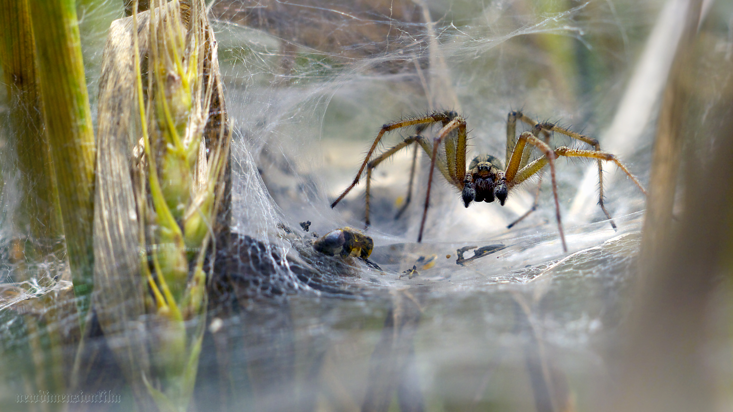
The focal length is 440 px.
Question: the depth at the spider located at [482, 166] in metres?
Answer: Close to 0.06 m.

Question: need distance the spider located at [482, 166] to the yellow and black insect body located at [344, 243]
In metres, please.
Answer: Best guess: 0.02 m.

